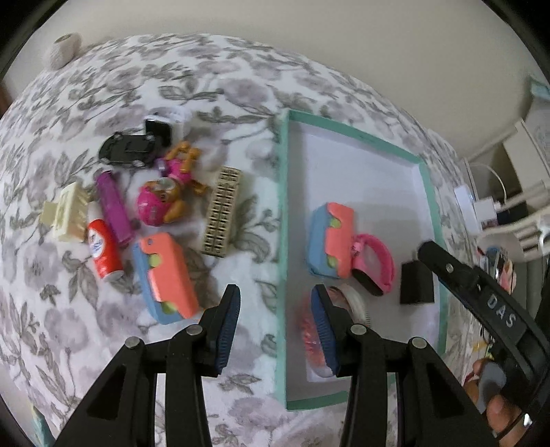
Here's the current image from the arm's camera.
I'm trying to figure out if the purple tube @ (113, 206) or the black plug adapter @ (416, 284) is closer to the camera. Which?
the purple tube
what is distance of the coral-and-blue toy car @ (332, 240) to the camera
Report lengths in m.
0.184 meters
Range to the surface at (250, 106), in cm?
23.0 centimeters
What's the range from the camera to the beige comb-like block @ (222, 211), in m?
0.172 meters
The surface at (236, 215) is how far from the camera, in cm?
19.0 centimeters
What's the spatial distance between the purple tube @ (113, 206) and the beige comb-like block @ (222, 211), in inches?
4.1 inches
